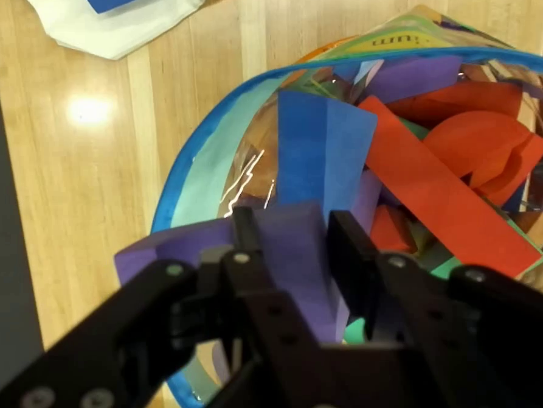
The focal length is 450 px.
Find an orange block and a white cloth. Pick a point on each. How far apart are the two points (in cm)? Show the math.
Orange block: at (469, 228), depth: about 29.1 cm
White cloth: at (107, 34), depth: about 49.9 cm
Difference across the image: about 34.9 cm
Depth difference = 49.9 - 29.1 = 20.8 cm
Straight-line distance = sqrt(difference across the image^2 + depth difference^2) = sqrt(34.9^2 + 20.8^2) = 40.6 cm
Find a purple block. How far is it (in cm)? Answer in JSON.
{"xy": [410, 77], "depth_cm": 35.4}
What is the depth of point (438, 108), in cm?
35.9
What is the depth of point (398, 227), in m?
0.354
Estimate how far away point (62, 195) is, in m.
0.579
